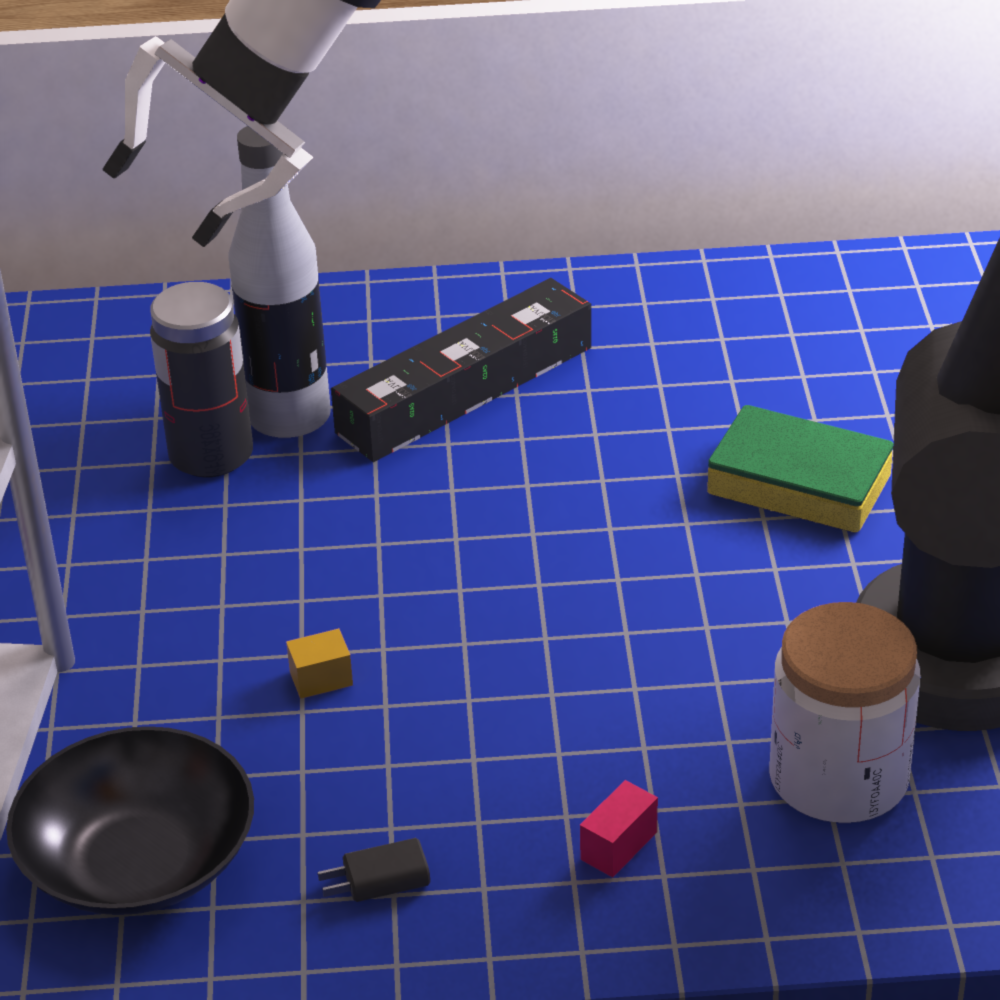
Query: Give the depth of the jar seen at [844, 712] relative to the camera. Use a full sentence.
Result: The jar seen at [844, 712] appears at a camera distance of 1.41 m.
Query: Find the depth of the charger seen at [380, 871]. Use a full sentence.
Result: The photo places the charger seen at [380, 871] at a depth of 1.43 m.
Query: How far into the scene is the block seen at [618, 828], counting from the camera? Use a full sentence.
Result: The camera is separated from the block seen at [618, 828] by 1.43 m.
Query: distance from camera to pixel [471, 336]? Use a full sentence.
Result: The depth of pixel [471, 336] is 1.79 m.
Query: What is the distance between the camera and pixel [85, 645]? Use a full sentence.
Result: The depth of pixel [85, 645] is 1.61 m.
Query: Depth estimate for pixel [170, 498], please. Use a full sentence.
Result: The distance between the lens and pixel [170, 498] is 1.72 m.
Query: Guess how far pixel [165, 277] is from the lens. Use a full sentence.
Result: Pixel [165, 277] lies at roughly 2.00 m from the camera.
